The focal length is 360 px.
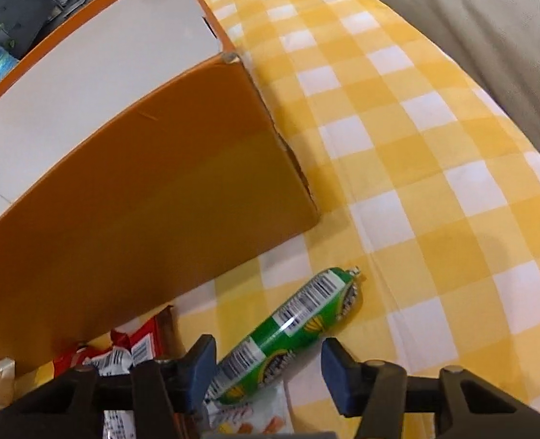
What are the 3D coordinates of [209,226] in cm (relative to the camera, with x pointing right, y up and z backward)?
(-2.7, -0.3, -16.4)

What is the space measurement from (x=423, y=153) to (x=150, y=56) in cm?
24.0

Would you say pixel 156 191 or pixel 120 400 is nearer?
pixel 120 400

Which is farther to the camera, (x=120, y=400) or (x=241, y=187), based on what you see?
(x=241, y=187)

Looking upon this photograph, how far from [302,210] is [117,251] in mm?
91

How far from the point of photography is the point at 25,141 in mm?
294

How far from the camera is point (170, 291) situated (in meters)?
0.20

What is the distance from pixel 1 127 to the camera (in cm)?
26.9

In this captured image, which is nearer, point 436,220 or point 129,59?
point 436,220

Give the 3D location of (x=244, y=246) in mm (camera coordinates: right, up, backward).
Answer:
(-13, -14, -186)

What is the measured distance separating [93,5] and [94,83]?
0.08 metres

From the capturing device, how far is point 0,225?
4.50 inches

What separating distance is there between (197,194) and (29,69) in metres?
0.24

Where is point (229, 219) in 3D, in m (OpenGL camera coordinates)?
(-0.019, 0.000, -0.165)

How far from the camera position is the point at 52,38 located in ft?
0.77

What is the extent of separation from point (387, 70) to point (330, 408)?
21.8cm

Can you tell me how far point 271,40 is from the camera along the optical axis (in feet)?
0.97

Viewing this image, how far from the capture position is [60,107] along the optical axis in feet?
0.94

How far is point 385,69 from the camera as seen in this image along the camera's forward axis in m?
0.23

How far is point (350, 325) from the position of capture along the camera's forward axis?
6.37 inches

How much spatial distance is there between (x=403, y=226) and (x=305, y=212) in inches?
2.00

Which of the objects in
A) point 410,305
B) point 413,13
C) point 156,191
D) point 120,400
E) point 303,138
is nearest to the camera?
point 120,400

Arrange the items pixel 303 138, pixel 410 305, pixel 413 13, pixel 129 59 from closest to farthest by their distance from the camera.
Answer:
pixel 410 305 < pixel 303 138 < pixel 129 59 < pixel 413 13
